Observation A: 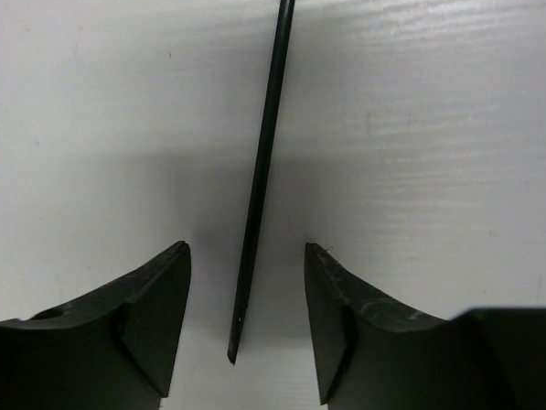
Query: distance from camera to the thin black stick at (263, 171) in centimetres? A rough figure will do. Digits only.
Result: 14
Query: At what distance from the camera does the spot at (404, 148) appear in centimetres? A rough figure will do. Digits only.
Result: 13
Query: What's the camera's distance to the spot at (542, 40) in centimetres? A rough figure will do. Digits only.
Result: 11
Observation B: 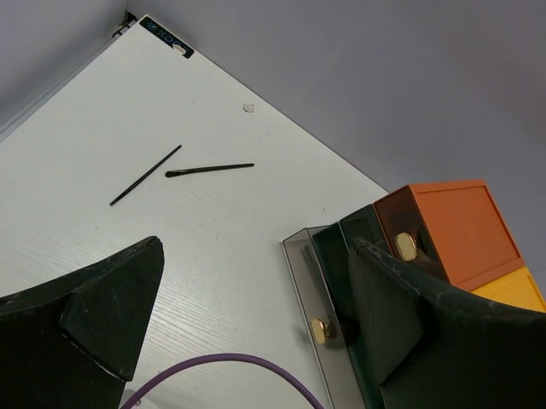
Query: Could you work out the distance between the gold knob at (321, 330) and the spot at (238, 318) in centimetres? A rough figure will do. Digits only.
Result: 13
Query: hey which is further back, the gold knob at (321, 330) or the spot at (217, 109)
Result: spot at (217, 109)
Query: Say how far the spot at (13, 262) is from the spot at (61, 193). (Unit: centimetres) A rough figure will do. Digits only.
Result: 11
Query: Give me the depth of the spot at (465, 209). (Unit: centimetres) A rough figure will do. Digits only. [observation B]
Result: 53
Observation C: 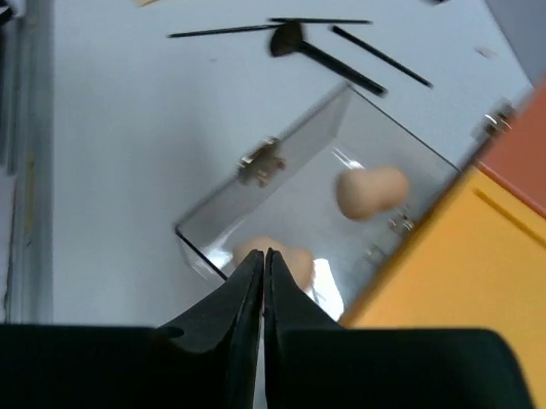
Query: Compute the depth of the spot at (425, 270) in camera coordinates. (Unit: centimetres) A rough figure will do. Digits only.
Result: 22
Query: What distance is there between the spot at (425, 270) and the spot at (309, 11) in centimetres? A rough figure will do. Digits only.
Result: 54
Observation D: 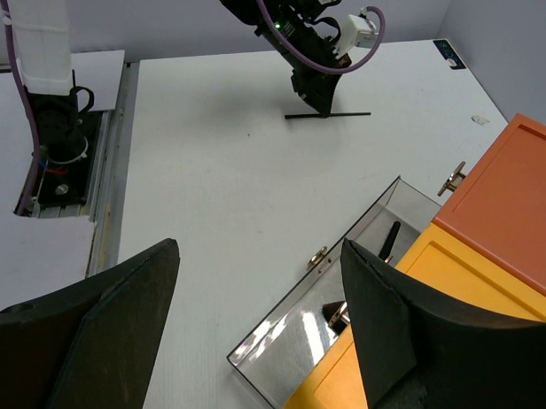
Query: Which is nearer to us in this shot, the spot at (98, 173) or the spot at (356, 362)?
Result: spot at (356, 362)
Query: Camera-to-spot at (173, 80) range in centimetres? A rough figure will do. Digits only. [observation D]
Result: 71
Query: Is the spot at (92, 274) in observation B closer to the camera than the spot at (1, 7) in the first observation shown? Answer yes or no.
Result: yes
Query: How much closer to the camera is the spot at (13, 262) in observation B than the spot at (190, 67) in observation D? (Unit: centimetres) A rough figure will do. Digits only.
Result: 34
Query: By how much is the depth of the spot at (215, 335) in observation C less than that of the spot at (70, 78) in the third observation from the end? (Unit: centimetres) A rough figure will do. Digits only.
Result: 46
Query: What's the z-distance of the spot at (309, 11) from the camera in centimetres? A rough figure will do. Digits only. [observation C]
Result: 64
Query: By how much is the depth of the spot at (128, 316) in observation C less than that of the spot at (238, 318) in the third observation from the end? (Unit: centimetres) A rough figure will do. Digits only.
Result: 11
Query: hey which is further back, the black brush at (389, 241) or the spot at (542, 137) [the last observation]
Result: black brush at (389, 241)
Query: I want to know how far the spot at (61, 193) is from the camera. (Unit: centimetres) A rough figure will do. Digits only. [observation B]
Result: 45
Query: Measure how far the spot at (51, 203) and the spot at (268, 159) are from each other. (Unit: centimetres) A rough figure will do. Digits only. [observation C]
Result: 30
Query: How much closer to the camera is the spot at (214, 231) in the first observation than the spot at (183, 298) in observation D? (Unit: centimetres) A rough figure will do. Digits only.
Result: 31
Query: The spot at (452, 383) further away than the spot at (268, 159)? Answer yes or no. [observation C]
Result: no
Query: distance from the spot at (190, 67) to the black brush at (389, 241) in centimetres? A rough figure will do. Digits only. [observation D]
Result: 54
